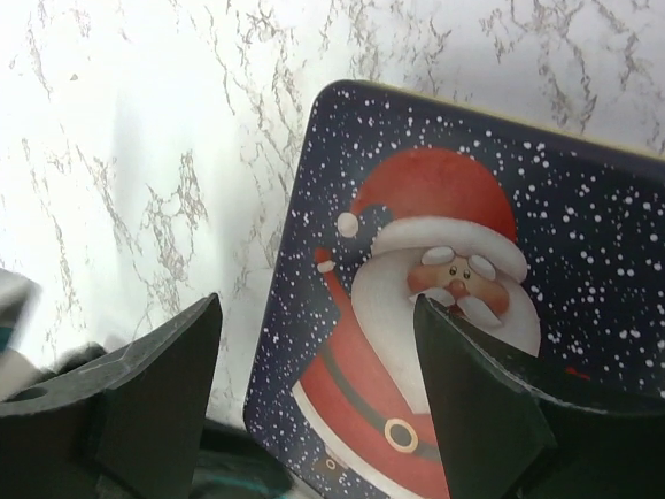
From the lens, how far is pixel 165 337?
0.106 meters

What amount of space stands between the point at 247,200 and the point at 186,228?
62mm

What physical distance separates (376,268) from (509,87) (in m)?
0.097

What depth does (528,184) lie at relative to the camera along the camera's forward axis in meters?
0.129

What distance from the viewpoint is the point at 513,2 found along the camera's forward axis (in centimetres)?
18.0

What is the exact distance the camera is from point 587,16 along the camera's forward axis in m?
0.168

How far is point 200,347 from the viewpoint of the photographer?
0.124 meters

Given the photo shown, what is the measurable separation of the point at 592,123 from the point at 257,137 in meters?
0.170

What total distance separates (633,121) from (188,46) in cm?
24.8

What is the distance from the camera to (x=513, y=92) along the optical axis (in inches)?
7.29

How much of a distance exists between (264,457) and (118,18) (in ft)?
1.019

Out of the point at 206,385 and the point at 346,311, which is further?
the point at 346,311

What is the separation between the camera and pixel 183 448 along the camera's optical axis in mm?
109

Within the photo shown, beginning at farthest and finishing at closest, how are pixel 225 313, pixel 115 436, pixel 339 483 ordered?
pixel 225 313
pixel 339 483
pixel 115 436

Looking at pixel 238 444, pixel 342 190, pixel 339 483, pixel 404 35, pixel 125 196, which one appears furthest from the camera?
pixel 125 196

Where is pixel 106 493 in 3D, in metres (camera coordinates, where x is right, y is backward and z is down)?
(-0.036, -0.071, 0.039)

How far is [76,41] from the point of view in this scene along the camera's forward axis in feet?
1.147

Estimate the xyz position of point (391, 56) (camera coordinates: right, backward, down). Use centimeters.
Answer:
(2.8, -21.1, -9.1)

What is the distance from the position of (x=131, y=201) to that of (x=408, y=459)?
0.277m

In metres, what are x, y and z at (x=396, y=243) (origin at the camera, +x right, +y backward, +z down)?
(0.022, -0.154, -0.002)

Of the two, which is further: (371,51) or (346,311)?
(371,51)

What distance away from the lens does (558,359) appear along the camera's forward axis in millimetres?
132

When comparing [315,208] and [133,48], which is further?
[133,48]
